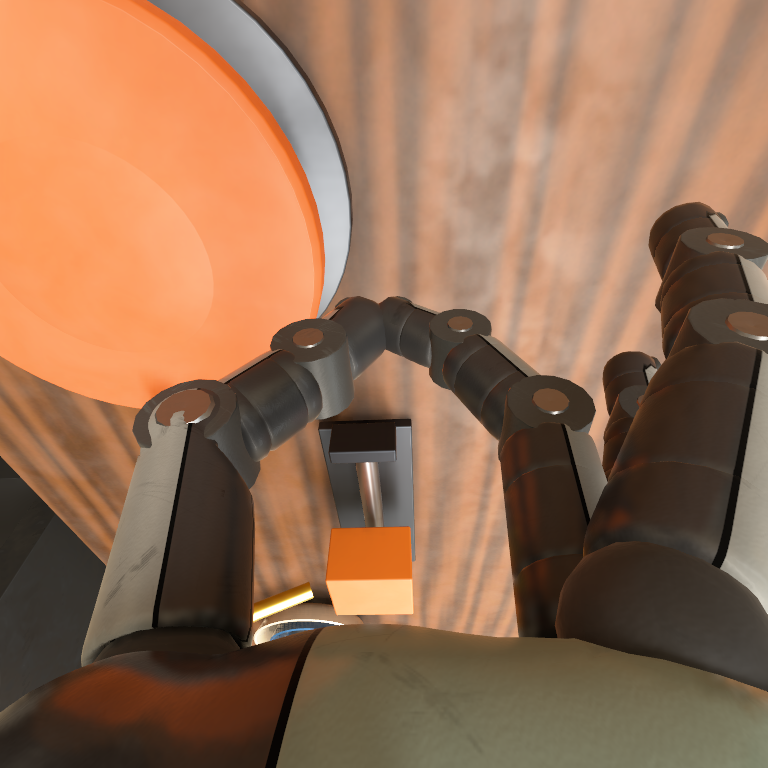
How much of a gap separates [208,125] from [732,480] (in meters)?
0.224

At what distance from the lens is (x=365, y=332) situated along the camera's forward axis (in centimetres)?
11.9

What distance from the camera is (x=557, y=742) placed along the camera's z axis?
0.029 metres

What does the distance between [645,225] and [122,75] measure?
31.2cm

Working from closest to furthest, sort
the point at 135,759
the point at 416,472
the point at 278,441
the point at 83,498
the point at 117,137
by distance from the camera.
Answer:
1. the point at 135,759
2. the point at 278,441
3. the point at 117,137
4. the point at 416,472
5. the point at 83,498

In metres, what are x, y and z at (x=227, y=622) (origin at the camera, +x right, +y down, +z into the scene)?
(-0.023, 0.035, 0.065)

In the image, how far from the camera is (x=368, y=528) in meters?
0.443

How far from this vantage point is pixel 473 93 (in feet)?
0.835

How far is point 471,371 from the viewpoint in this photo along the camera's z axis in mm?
104

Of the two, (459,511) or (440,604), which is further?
(440,604)

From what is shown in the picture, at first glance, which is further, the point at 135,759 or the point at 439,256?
the point at 439,256

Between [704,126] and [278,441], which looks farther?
[704,126]

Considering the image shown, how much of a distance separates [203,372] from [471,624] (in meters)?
0.677

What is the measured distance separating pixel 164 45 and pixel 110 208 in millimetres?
75

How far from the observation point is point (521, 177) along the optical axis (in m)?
0.284

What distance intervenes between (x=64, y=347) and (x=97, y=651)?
0.884 ft

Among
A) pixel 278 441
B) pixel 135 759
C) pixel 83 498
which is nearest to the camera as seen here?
pixel 135 759

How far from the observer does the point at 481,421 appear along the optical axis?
103 millimetres

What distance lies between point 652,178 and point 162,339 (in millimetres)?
322

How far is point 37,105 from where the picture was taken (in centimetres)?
18.9

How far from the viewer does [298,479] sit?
1.620ft

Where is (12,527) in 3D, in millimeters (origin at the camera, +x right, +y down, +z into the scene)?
(-804, 310, 959)

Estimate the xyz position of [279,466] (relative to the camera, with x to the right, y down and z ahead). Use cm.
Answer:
(-11.3, 8.9, 47.9)
